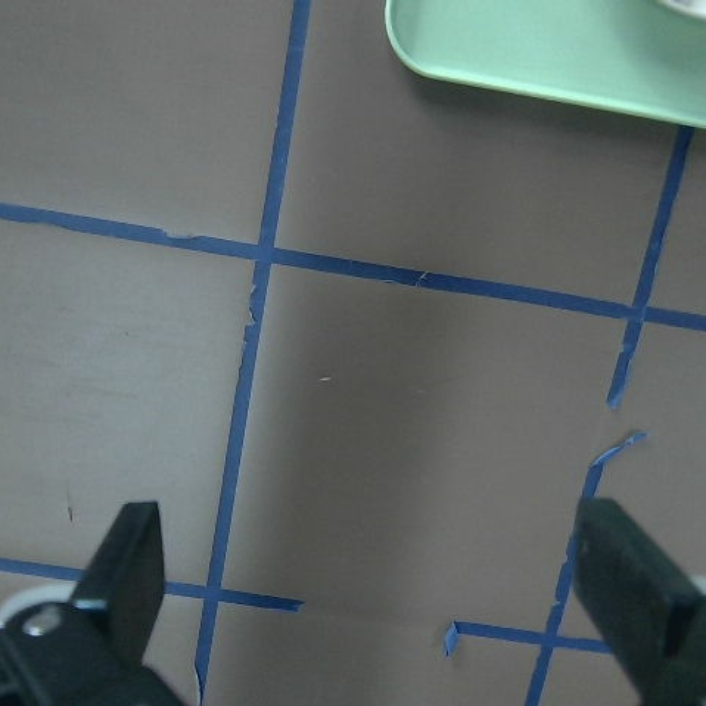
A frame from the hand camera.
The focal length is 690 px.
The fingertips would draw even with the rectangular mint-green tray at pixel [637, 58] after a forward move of 11.1 in.
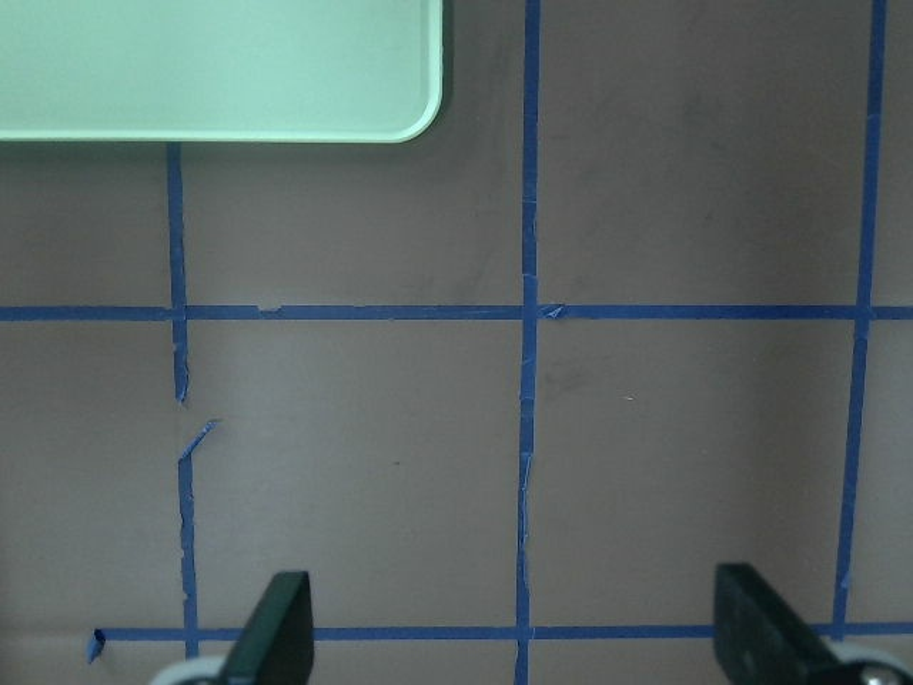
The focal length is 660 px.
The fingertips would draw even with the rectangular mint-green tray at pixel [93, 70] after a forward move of 11.5 in.
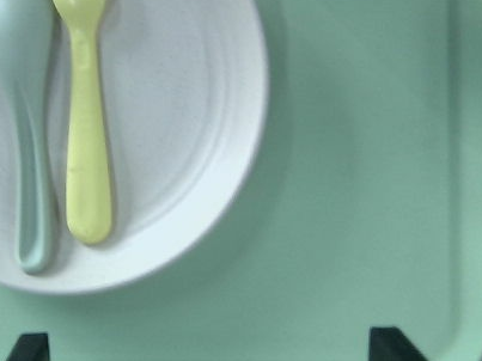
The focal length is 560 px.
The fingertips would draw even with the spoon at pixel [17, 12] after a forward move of 4.2 in.
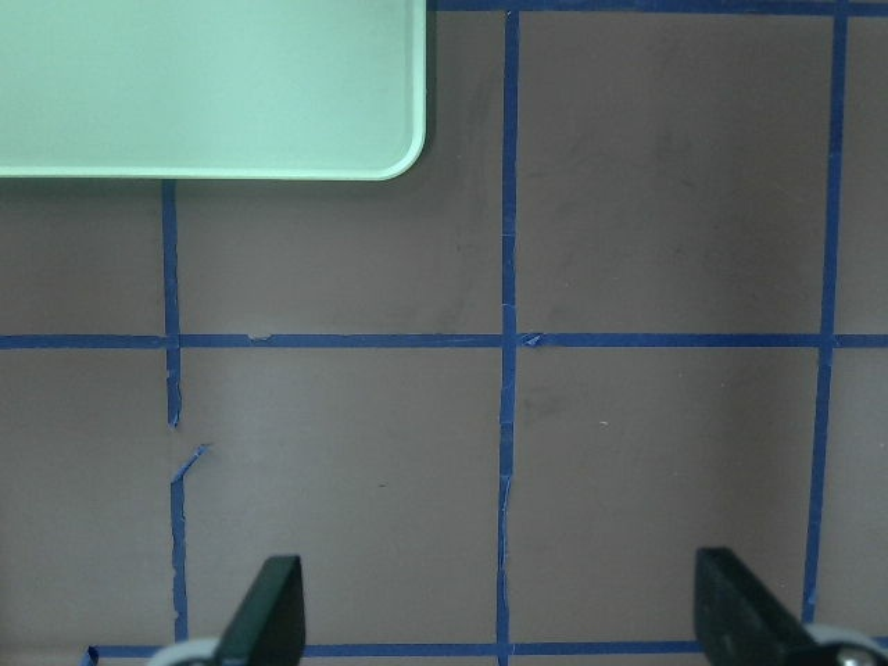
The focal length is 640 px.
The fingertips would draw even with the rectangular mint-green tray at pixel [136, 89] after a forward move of 11.7 in.
